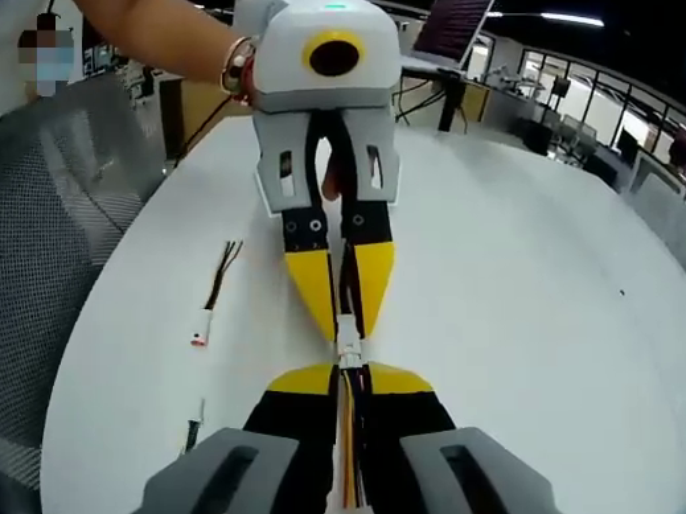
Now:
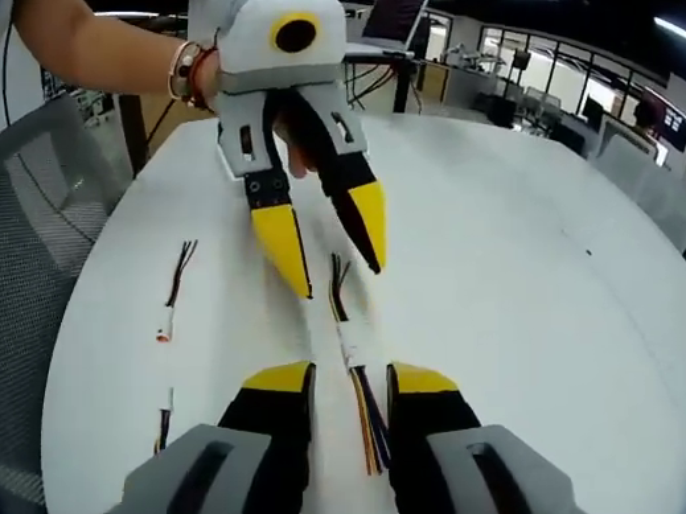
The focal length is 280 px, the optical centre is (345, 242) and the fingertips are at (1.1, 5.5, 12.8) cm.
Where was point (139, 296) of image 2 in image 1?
[173, 295]
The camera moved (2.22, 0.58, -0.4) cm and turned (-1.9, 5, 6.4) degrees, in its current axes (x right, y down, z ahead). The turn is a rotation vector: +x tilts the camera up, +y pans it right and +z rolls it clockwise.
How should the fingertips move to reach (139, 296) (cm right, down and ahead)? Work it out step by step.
Same point in image 1: (173, 295)
Lens distortion: too large to triangulate
Estimated depth ≈ 17.6 cm
Right of the camera ≈ -16.4 cm
Down from the camera ≈ 4.3 cm
Offset = (right, down, depth) - fingertips = (-16.4, 4.3, 17.6) - (1.1, 5.5, 12.8) = (-17.5, -1.2, 4.8) cm
If I closed now, would that point be between the fingertips? no
